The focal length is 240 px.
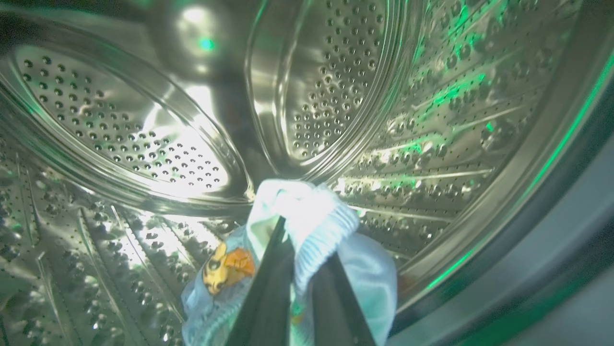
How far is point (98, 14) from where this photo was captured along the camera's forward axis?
0.221 metres

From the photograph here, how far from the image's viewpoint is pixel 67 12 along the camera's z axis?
0.212 m
